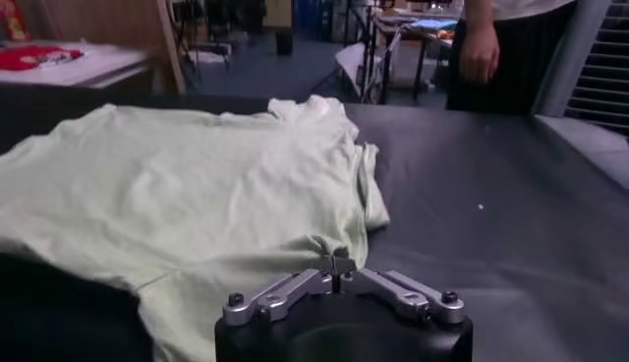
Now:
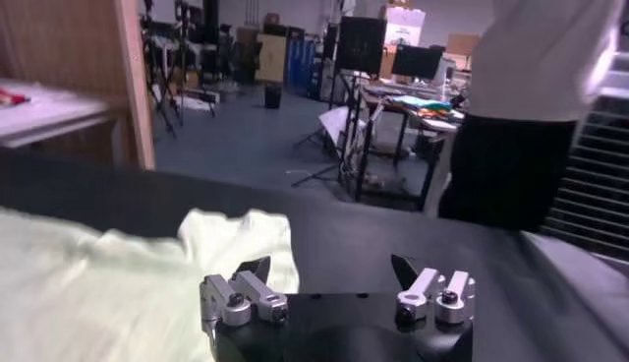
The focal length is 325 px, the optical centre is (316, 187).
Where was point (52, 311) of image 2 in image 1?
[182, 173]
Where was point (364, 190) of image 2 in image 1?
hidden
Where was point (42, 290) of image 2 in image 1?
[169, 164]
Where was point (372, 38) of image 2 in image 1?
out of view
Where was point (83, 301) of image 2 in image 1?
[199, 168]
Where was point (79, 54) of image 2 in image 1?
[107, 10]
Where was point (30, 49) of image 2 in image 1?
[64, 10]
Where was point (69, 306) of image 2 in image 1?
[191, 171]
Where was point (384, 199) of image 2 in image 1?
hidden
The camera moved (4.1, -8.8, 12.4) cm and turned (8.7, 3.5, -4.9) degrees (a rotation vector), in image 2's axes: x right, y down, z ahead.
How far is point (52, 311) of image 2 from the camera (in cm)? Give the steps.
In image 1: (182, 173)
Lens distortion: small
With the camera's turn undone = (182, 173) rotated by (-8.7, -3.5, 4.9) degrees = (157, 210)
Disparity in x = 157 - 52 = 105 px
Pixels from centre = 157 - 316 = -159 px
Depth = (focal length · move right - pixels from centre · move ahead) / disparity = (325 · 4.1 - (-159) · 12.4) / 105 = (1332.5 - (-1971.6)) / 105 = 3304.1 / 105 = 31.5 cm
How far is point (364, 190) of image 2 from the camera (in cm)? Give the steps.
In image 1: hidden, so can't triangulate
Depth by eye ≈ 255.2 cm
